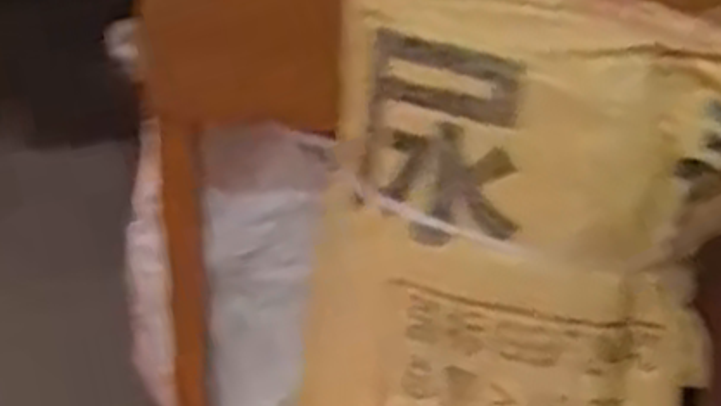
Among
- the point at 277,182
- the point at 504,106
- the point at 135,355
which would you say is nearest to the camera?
the point at 504,106

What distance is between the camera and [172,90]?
123.4cm

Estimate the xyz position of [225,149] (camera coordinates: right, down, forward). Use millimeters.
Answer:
(-127, -51, 1222)

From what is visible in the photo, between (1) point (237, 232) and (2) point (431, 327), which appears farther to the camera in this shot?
(1) point (237, 232)

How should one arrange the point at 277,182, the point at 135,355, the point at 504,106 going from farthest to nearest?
1. the point at 135,355
2. the point at 277,182
3. the point at 504,106

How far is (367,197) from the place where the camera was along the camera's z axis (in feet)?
3.353

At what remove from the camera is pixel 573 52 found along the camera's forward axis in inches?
37.09

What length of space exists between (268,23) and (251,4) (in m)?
0.023

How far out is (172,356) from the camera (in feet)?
4.493

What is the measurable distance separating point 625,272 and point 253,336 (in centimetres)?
41.6

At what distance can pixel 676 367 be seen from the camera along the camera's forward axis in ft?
3.438

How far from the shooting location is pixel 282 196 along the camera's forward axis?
1227 mm

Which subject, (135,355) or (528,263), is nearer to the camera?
(528,263)

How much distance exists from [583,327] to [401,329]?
0.461 ft

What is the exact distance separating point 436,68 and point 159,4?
1.031 feet

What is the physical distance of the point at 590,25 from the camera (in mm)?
940

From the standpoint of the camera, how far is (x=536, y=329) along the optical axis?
1.015 metres

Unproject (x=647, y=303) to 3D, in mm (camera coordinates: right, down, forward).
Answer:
(216, 77, 1014)

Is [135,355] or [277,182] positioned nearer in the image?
[277,182]

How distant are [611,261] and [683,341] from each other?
0.100 m

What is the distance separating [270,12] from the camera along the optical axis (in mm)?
1120

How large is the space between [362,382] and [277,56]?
305 mm

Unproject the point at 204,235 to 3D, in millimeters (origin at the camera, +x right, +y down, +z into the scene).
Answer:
(-153, 32, 1269)
